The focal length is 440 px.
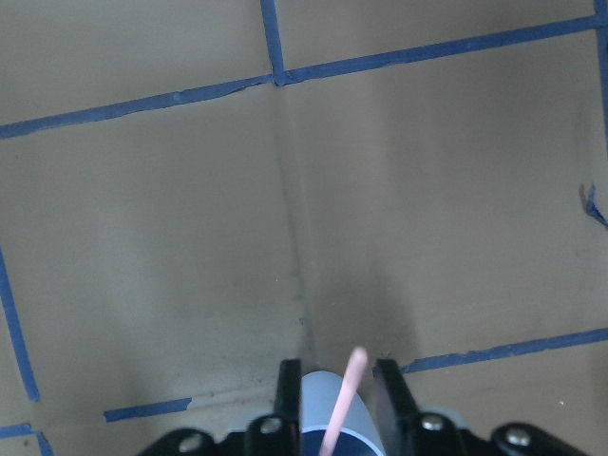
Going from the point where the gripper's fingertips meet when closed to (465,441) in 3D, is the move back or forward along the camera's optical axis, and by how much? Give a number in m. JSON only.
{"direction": "back", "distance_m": 0.047}

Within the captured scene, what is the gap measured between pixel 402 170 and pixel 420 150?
0.020 meters

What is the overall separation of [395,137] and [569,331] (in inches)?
8.15

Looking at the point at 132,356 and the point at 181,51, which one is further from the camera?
the point at 132,356

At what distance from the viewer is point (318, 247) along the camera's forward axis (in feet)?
1.125

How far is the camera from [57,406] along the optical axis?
0.360 metres

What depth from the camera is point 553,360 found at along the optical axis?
0.350 m

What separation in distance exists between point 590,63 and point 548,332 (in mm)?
208

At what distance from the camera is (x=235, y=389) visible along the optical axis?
0.356m

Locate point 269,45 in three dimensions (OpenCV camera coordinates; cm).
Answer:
(-3.0, -13.4, 32.7)

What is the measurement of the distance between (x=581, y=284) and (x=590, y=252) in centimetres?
2.6

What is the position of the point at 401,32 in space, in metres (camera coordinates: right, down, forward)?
(0.068, -0.142, 0.325)

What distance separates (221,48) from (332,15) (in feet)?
0.282

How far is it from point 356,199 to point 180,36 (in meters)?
0.180

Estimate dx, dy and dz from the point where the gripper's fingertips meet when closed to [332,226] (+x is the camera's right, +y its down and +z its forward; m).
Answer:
(0.006, -0.059, 0.181)

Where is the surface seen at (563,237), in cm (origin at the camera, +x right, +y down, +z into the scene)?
(19.7, 0.9, 33.9)

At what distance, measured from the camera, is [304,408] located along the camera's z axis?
0.914ft

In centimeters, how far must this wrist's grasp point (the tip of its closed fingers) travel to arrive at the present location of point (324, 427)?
10.7

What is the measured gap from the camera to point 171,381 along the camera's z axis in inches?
14.03

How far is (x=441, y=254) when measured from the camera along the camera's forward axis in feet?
1.122

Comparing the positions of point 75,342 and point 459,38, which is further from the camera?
point 75,342

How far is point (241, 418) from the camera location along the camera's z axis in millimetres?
359

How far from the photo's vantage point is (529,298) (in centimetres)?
34.5

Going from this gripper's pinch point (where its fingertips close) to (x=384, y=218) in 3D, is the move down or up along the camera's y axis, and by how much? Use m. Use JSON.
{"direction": "up", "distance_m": 0.065}
